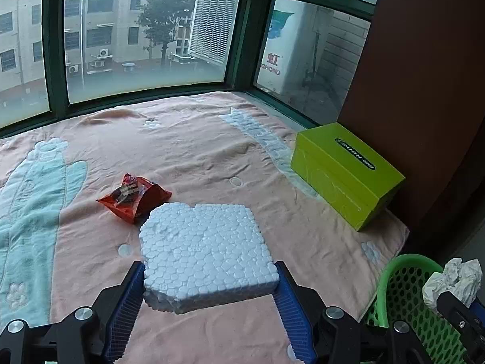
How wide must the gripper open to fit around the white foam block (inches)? 2.3 inches
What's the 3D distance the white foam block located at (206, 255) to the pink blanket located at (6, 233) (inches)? 14.4 inches
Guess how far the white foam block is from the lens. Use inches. 4.3 inches
